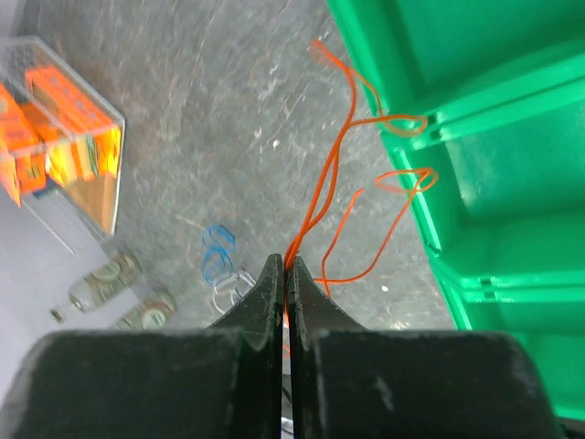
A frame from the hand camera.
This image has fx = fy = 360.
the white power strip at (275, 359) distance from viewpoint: not found
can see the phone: N
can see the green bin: Y
